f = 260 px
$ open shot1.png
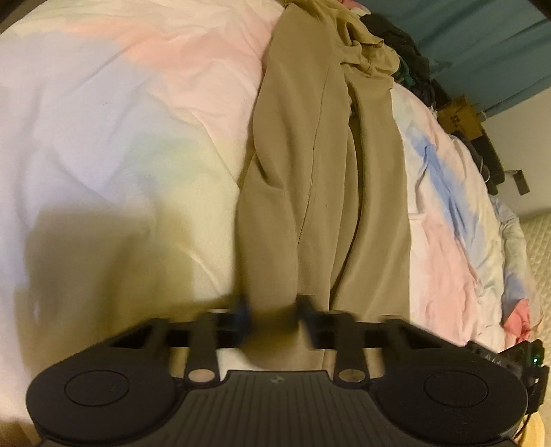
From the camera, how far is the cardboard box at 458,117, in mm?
1236 millimetres.
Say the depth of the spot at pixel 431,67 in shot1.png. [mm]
1152 millimetres.
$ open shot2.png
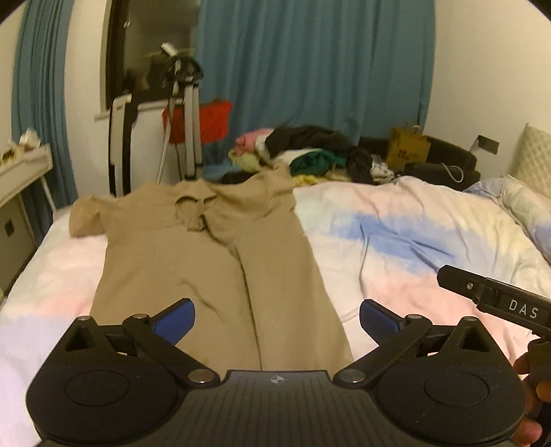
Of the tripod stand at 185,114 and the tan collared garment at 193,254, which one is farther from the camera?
The tripod stand.
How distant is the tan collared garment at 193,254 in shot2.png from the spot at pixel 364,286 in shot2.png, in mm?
266 millimetres.
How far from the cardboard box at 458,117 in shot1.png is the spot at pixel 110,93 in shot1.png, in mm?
1845 millimetres.
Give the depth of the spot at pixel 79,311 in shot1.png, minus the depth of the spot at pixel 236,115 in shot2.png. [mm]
-1301 millimetres.
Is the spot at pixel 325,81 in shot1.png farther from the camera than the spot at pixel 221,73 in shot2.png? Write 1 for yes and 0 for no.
0
